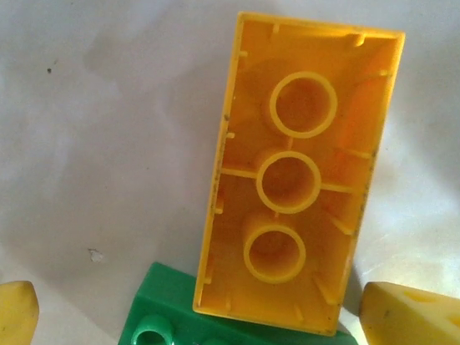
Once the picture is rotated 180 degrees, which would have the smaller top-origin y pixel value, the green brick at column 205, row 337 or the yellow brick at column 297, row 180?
the green brick
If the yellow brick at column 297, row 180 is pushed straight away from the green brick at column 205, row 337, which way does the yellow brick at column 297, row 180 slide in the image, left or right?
right
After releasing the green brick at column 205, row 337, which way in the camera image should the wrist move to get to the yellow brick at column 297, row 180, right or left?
right
